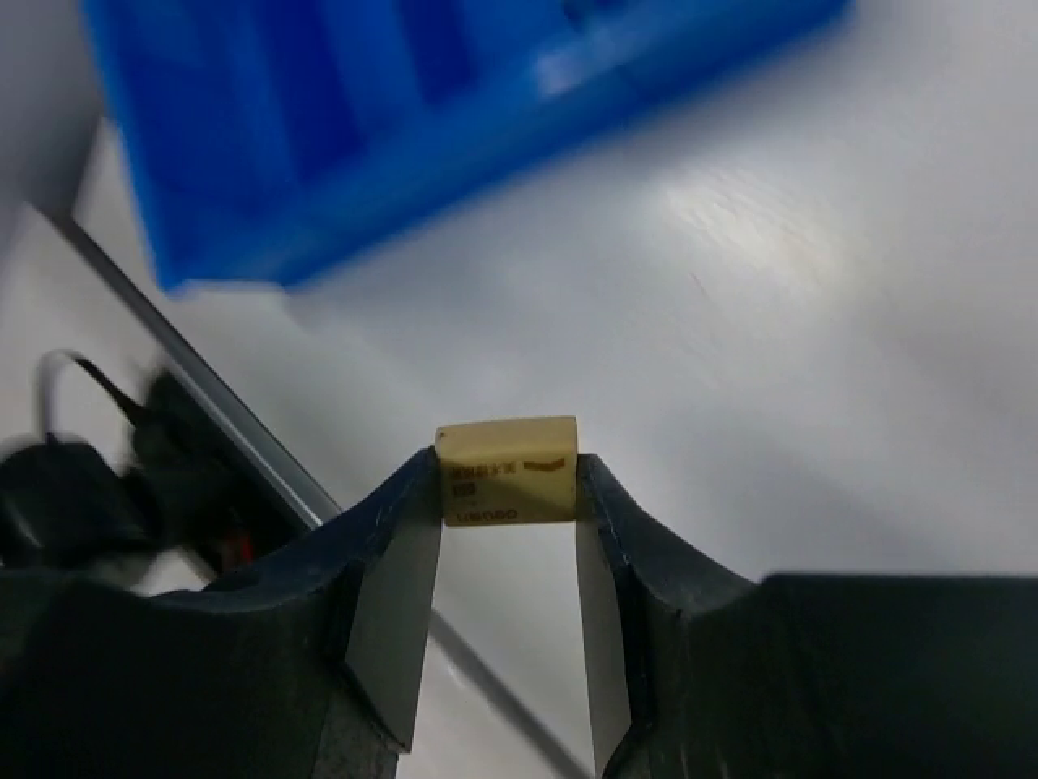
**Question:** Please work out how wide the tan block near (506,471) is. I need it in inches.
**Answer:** Just about 1.1 inches.

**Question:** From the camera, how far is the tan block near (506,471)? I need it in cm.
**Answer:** The depth is 13.5 centimeters.

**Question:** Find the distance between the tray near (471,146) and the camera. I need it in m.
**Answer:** 0.253 meters from the camera.

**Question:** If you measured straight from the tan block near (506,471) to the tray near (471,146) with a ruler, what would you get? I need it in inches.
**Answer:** Looks like 6.5 inches.

